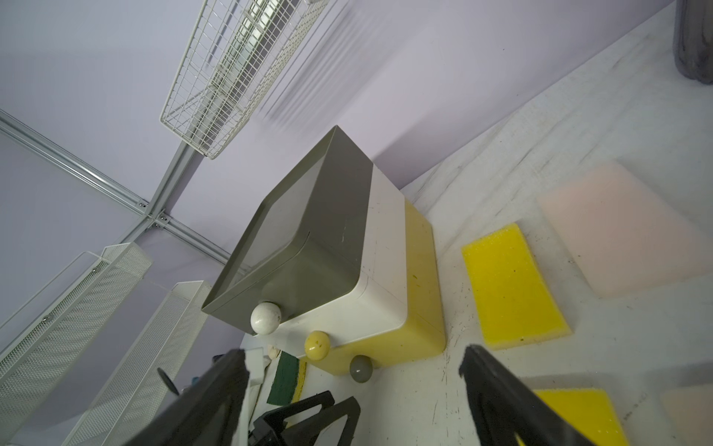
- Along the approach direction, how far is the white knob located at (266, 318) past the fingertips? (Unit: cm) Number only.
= 10.3
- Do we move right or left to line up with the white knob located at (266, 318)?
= left
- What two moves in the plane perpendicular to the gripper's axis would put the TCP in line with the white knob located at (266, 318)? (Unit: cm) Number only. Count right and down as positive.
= -8.0, 9.1
